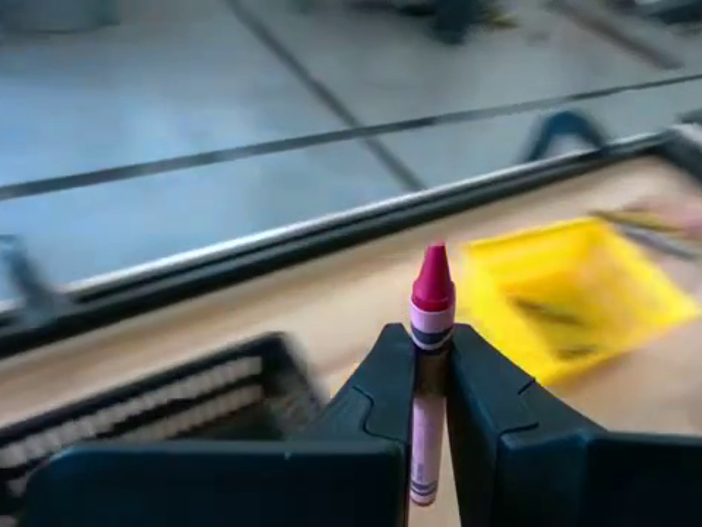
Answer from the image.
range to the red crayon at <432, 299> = 87 mm.
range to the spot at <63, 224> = 1518 mm.
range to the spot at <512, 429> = 60 mm.
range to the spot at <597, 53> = 3780 mm.
